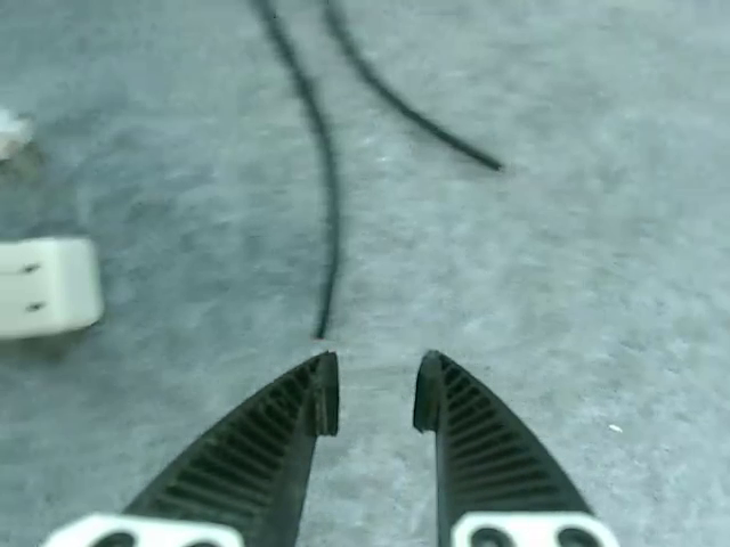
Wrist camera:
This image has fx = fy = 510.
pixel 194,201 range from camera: 174 mm
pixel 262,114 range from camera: 173 mm
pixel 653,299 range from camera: 169 mm
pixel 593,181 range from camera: 169 mm
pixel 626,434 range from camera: 172 mm
